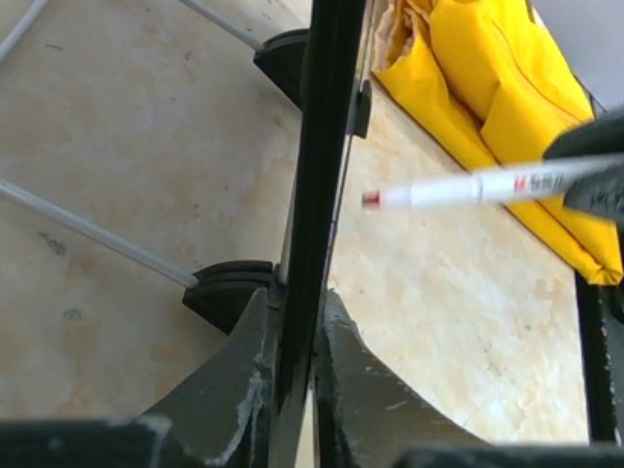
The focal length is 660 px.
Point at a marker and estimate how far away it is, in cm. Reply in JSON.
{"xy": [520, 183], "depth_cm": 18.8}
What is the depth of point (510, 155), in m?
0.451
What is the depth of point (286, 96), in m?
0.356
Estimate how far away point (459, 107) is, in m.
0.450
